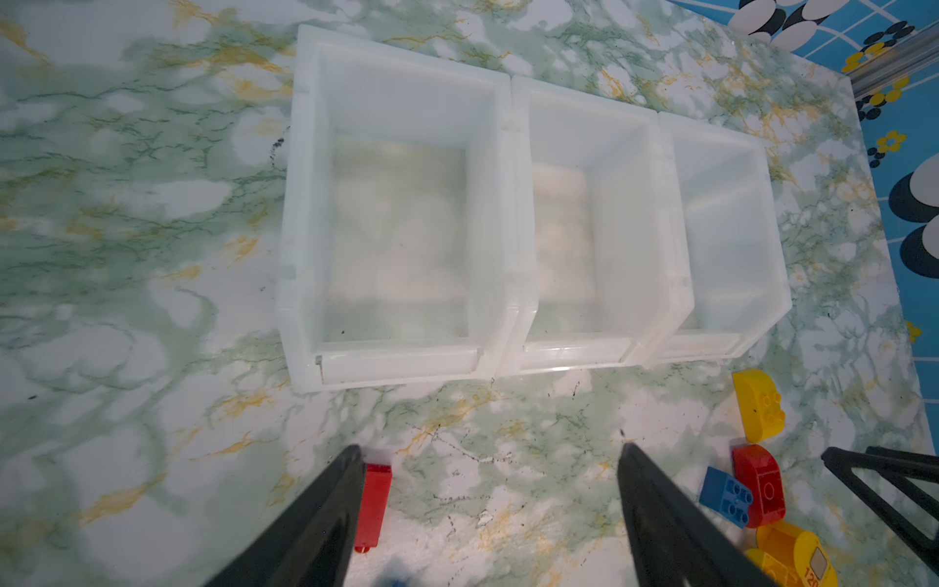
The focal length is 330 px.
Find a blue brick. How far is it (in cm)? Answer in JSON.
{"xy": [725, 496], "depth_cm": 28.8}
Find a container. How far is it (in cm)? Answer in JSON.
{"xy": [399, 288], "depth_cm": 24.0}
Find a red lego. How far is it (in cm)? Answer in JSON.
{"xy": [754, 463], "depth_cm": 30.2}
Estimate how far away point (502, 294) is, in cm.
18.8
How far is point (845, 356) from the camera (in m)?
0.404
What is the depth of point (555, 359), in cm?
23.2
